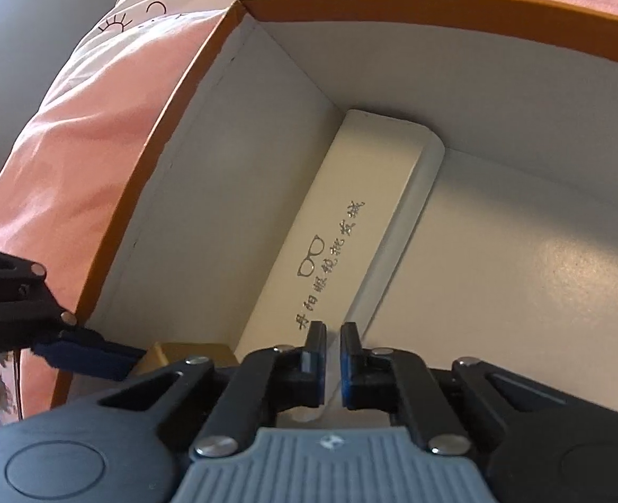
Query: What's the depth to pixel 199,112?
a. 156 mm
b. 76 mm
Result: a
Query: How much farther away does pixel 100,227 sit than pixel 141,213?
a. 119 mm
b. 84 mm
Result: b
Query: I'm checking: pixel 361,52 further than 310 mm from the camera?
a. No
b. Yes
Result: a
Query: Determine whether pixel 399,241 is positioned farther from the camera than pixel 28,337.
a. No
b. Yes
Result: b
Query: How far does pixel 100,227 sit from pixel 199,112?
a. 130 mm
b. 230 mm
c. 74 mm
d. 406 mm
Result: a
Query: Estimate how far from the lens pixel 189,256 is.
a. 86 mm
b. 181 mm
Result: b
